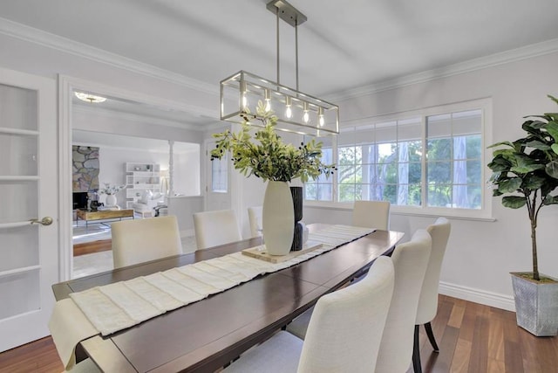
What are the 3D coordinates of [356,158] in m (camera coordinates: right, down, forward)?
(1.08, -0.39, 3.77)

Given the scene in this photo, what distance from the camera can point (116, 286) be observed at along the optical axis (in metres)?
1.22

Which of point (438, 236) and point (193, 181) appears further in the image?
point (193, 181)

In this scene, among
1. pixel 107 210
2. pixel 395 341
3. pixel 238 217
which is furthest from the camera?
pixel 107 210

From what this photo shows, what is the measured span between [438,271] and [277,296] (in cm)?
112

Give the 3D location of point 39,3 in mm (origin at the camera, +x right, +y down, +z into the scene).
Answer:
(-1618, -1238, 1830)

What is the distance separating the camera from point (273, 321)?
95cm

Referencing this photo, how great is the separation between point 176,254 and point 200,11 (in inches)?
68.3

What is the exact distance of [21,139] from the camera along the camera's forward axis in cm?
217

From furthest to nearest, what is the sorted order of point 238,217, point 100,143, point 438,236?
1. point 100,143
2. point 238,217
3. point 438,236

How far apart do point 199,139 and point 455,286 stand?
5.48 metres

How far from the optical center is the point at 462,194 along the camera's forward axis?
2947 millimetres

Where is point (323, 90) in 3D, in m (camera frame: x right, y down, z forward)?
(0.59, -1.29, 3.65)

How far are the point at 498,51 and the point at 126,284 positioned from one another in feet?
11.6

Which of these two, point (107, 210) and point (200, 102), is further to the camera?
point (107, 210)

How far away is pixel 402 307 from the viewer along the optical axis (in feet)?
3.86

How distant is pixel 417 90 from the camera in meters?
3.17

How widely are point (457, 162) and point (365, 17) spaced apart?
1913mm

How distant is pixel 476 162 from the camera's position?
2.86 m

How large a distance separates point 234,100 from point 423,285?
3.26 m

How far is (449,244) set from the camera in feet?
9.72

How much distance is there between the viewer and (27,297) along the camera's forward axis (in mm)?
2189

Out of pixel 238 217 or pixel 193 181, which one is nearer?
pixel 238 217
